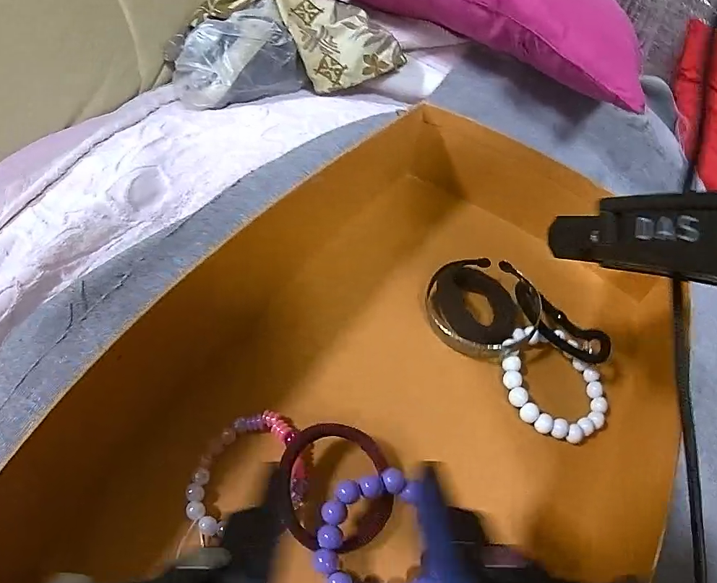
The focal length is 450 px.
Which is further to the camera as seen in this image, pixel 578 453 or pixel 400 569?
pixel 578 453

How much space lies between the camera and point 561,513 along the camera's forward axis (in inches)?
6.60

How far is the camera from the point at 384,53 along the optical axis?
1.458 feet

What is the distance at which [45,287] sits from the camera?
8.47 inches

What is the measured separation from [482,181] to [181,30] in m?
0.39

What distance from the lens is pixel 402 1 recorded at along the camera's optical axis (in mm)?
404

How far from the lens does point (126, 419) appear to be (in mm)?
153

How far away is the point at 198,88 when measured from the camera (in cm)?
39.2

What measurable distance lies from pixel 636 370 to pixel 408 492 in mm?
161

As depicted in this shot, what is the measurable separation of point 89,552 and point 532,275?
0.28 meters

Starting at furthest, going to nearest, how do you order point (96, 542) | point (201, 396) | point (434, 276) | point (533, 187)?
point (533, 187) > point (434, 276) > point (201, 396) > point (96, 542)

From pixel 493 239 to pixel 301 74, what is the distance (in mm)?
311

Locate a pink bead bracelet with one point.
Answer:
(234, 451)

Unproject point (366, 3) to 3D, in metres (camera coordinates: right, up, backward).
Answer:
(0.011, 0.350, -0.455)

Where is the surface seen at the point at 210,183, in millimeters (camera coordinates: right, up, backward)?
(-105, 80, -302)

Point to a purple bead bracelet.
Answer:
(364, 545)

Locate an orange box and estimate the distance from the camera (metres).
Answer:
(205, 328), 0.181 metres

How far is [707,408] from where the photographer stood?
0.23m

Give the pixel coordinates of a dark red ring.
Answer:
(287, 497)

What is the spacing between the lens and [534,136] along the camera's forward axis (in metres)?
0.42

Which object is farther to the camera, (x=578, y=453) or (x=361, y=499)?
(x=578, y=453)
